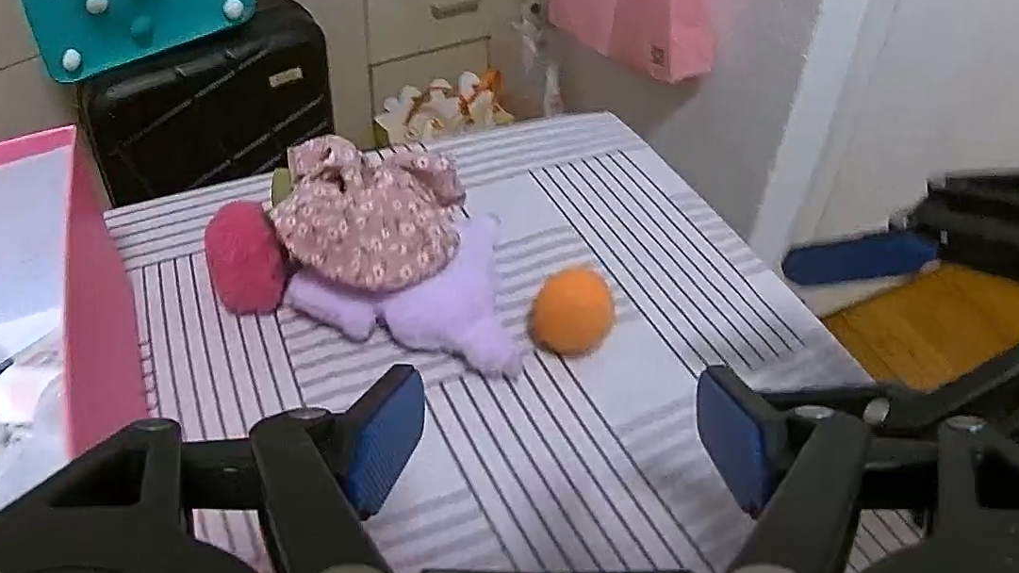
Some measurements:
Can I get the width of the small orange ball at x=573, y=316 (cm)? Around 3.9 centimetres
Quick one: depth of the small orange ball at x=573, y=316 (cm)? Around 33.1 centimetres
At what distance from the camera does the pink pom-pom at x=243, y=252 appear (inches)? Around 12.6 inches
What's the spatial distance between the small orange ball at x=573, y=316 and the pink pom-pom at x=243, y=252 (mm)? Around 163 millimetres
